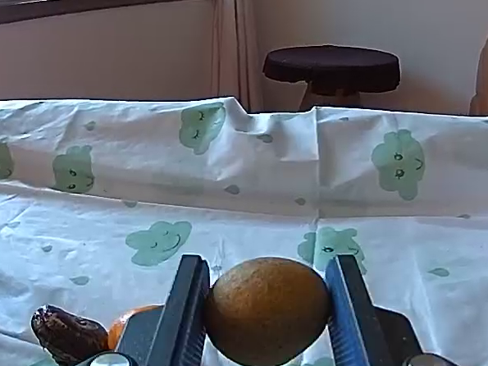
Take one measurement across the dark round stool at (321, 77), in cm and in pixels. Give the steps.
True size ≈ 54.4 cm
Opposite edges: (272, 79), (399, 74)
Apparent size = sqrt((399 - 272)^2 + (79 - 74)^2) = 127 px
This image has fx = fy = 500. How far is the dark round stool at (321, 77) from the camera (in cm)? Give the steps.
Depth = focal length * true size / apparent size = 500 * 54.4 / 127 = 214.2 cm
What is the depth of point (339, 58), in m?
2.155
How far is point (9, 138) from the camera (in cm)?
45.8
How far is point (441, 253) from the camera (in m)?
0.334
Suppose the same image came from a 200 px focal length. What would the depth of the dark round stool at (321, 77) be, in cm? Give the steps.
Depth = focal length * true size / apparent size = 200 * 54.4 / 127 = 85.7 cm
